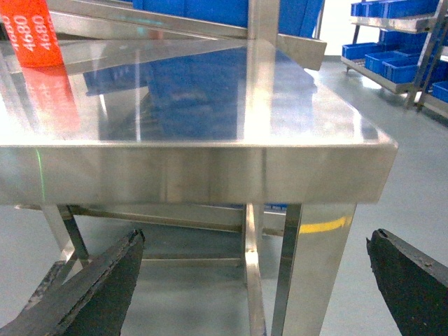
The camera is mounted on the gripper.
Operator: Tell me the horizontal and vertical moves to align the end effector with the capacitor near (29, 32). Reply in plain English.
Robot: The offset is 248 mm left and 49 mm up.
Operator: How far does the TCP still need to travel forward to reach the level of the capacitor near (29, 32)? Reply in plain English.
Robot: I'd say 288 mm.
